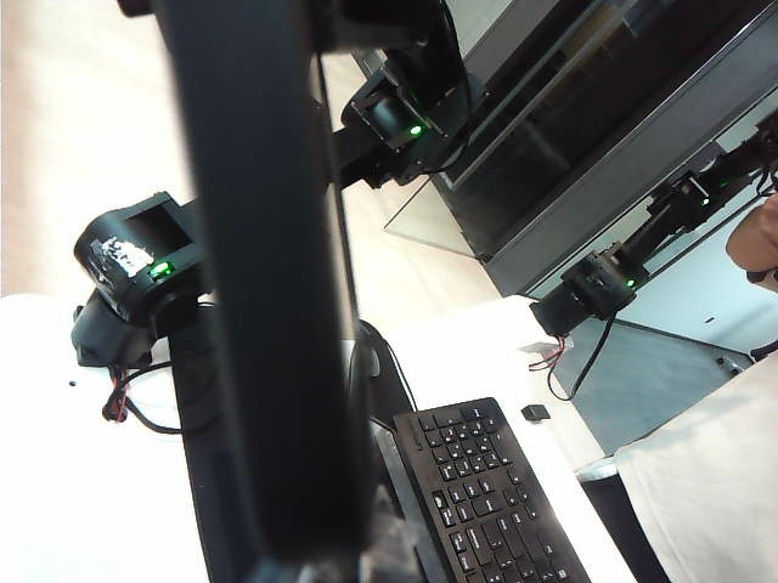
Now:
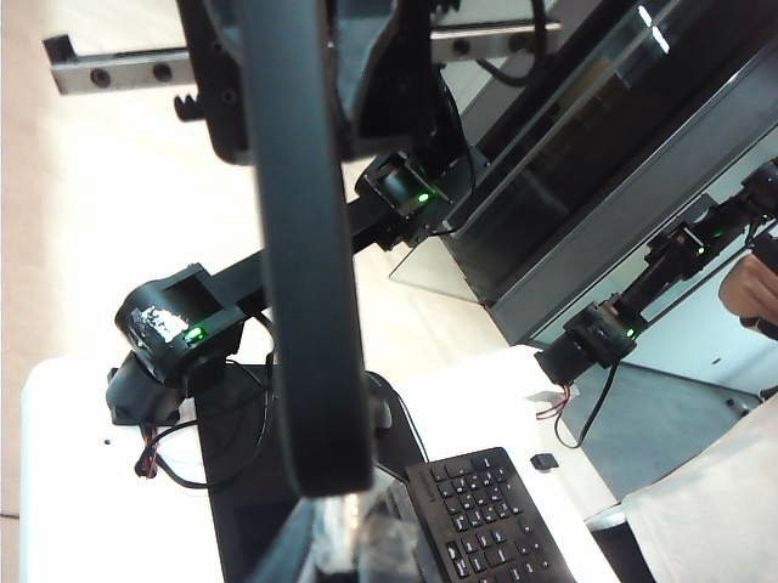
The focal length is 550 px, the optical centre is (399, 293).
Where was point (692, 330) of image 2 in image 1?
[687, 289]
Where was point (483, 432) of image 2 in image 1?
[474, 382]
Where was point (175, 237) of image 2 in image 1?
[163, 181]
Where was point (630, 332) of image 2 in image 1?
[630, 282]
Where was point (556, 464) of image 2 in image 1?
[547, 415]
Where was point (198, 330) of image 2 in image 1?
[165, 265]
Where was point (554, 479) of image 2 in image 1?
[545, 430]
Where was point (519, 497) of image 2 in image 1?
[509, 447]
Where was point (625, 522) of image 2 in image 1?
[616, 474]
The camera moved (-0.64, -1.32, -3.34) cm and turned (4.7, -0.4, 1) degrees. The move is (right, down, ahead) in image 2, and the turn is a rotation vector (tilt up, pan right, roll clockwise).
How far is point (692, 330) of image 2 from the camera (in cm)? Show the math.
Match in image 1: (687, 289)
Lens distortion: small
Without the rotation = (687, 289) rotated by (-4.7, 0.4, -1) degrees = (693, 329)
Disparity in x = 693 - 692 = 1 px, too small to triangulate
Estimated depth ≈ 403.3 cm
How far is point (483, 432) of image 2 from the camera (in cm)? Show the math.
Match in image 1: (474, 382)
Lens distortion: small
Without the rotation = (474, 382) rotated by (-4.7, 0.4, -1) degrees = (481, 428)
Disparity in y = 428 - 432 = -4 px, too small to triangulate
Estimated depth ≈ 71.8 cm
